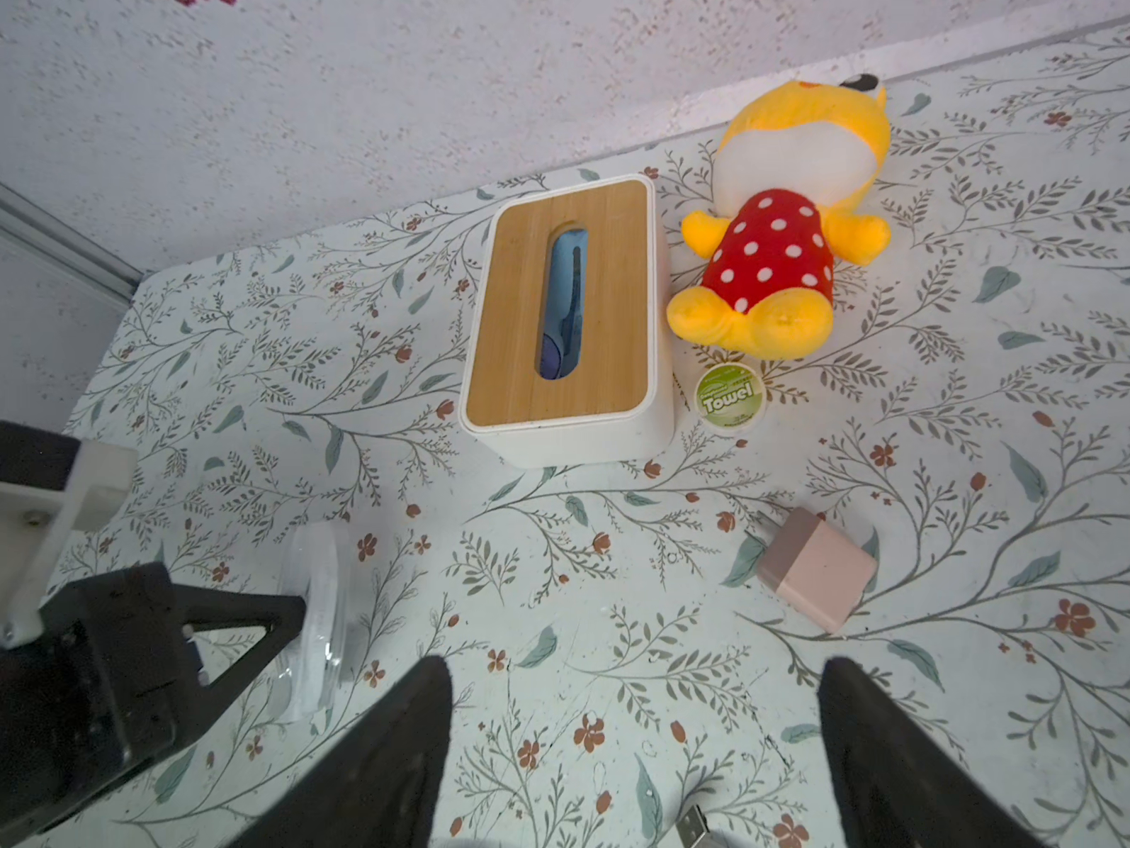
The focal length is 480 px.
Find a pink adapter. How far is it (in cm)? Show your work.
Location: (820, 568)
Edge pixels: (790, 605), (843, 532)
Span in pixels = sqrt((843 - 790)^2 + (605 - 532)^2) = 90 px
Actual span ≈ 4.4 cm
Depth = focal length * actual span / span in pixels = 480 * 4.4 / 90 = 23.5 cm
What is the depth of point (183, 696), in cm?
20.9
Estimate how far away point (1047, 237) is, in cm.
30.9
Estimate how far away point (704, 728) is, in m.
0.25
